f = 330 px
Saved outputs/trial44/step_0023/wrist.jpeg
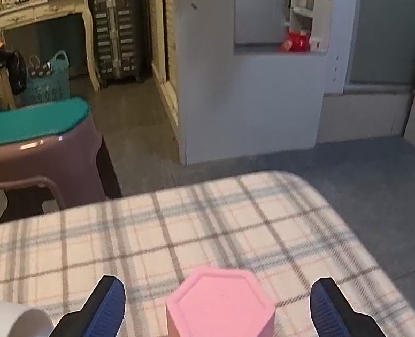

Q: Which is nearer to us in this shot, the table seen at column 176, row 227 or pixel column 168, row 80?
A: table seen at column 176, row 227
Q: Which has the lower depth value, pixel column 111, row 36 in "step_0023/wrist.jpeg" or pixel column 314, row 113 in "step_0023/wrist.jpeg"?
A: pixel column 314, row 113 in "step_0023/wrist.jpeg"
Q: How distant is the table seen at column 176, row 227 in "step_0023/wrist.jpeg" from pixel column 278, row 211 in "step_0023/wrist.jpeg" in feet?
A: 0.4
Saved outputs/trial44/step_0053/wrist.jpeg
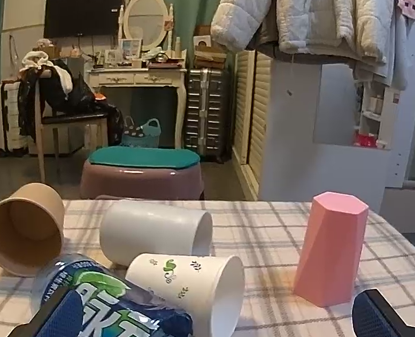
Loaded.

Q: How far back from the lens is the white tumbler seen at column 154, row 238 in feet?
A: 1.0
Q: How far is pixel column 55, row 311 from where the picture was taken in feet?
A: 0.3
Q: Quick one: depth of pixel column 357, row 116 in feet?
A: 5.3
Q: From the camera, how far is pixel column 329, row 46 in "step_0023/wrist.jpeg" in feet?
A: 4.1
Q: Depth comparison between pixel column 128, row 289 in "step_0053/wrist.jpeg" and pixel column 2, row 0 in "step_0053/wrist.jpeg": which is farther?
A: pixel column 2, row 0 in "step_0053/wrist.jpeg"
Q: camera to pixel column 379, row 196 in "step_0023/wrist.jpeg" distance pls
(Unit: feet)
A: 3.9
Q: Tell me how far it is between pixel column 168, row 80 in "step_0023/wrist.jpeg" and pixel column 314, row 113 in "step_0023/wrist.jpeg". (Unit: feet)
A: 2.9
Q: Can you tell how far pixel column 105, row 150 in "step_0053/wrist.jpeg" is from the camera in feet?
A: 3.2
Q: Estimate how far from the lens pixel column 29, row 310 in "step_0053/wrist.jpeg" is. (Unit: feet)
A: 0.8
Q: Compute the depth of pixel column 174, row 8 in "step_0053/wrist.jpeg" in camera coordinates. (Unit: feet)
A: 8.5
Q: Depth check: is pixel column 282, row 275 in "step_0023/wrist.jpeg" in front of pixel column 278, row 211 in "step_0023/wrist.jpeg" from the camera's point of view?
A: Yes
